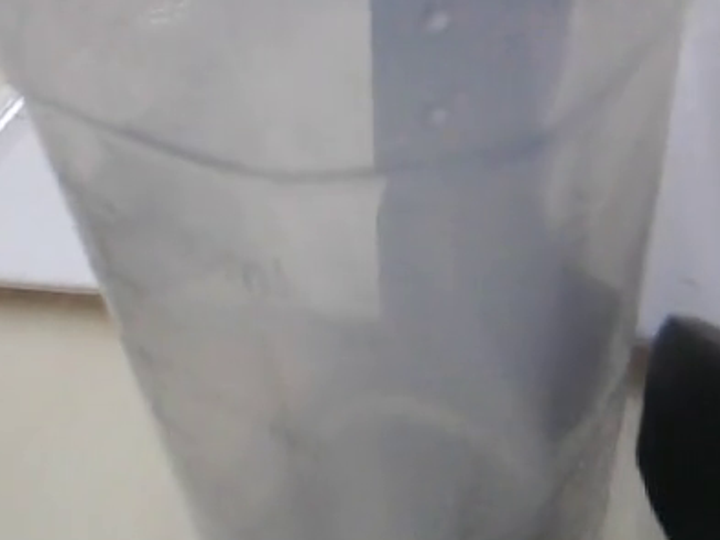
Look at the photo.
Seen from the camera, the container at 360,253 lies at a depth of 9.4 inches.
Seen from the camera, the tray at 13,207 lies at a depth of 11.0 inches.
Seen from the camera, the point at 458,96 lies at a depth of 10.8 inches.
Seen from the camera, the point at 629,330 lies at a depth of 8.7 inches.
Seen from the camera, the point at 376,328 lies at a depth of 8.8 inches.
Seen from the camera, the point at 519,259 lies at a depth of 9.5 inches.
